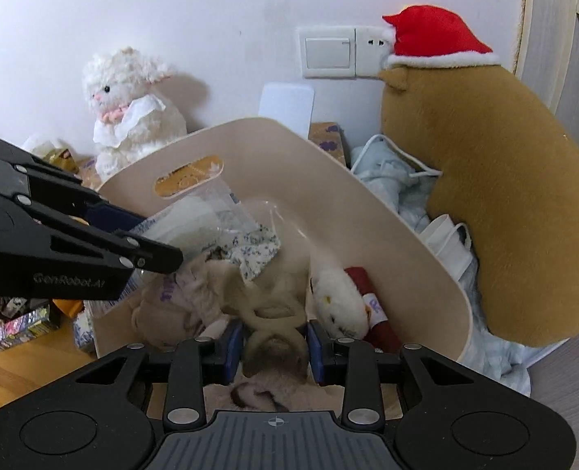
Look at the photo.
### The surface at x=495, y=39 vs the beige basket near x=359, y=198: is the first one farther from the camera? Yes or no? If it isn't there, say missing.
Yes.

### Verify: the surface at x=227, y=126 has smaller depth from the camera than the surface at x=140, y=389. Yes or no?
No.

